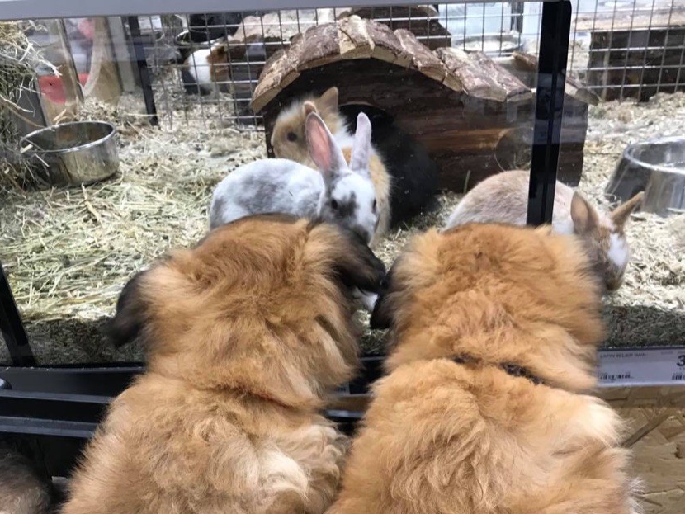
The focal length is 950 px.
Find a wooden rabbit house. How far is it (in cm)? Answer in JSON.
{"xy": [405, 91], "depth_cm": 122.5}
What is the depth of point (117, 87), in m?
1.273
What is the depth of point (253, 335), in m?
1.001
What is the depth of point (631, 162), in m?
1.321
